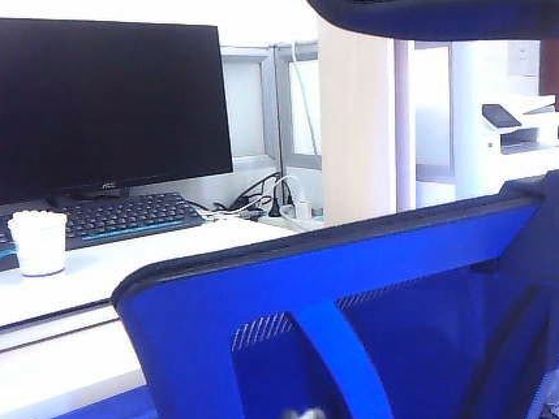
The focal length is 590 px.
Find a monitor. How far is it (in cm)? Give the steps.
Location: (80, 103)
Edges: (84, 21), (84, 193)
Size in the image = 193 − 21 = 172 px
Real size ≈ 32.7 cm
Depth = focal length × real size / size in the image = 590 × 32.7 / 172 = 112.2 cm
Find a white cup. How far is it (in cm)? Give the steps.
Location: (37, 242)
Edges: (37, 211), (37, 276)
Size in the image = 276 − 211 = 65 px
Real size ≈ 9.5 cm
Depth = focal length × real size / size in the image = 590 × 9.5 / 65 = 86.2 cm
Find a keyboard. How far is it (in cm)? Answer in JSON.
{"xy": [106, 219], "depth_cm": 109.2}
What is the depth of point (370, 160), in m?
1.130
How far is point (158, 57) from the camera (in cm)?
120.6
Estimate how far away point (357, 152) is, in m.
1.154
